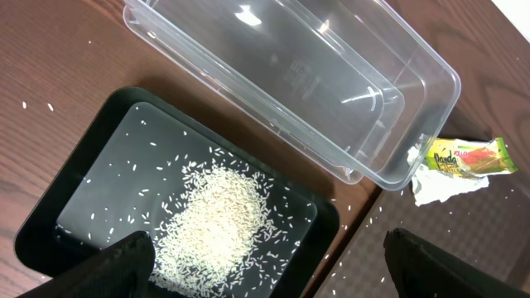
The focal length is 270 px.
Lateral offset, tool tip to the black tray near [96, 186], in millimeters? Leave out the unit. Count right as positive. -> -173
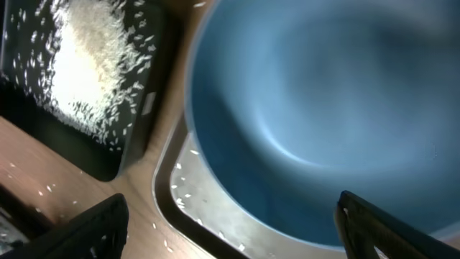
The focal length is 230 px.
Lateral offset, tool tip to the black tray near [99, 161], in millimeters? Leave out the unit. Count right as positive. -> -147
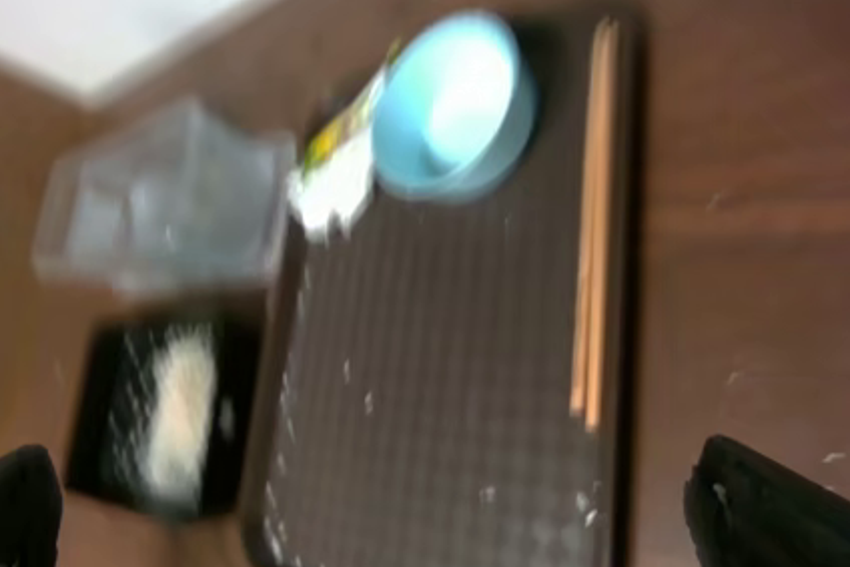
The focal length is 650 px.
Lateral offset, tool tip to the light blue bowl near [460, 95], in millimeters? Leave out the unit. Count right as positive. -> +67
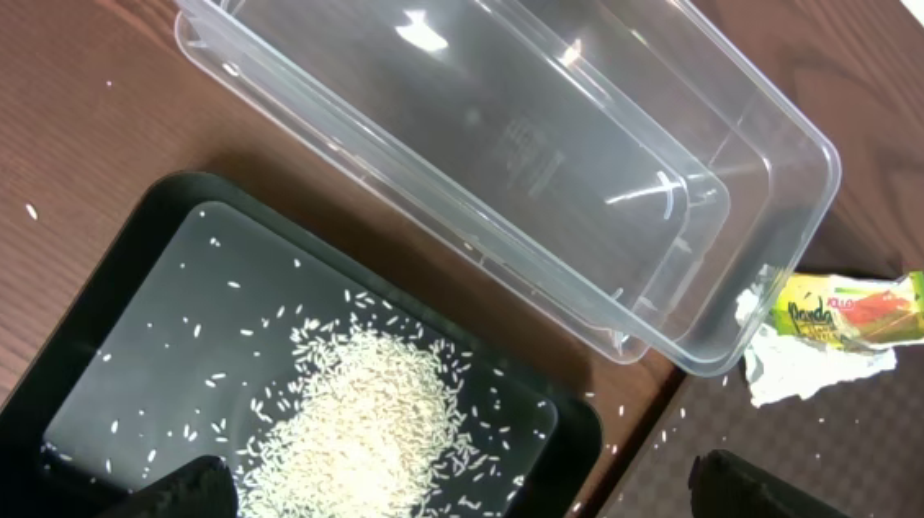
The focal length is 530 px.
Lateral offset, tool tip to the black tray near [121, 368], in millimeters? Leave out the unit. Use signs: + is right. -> -173
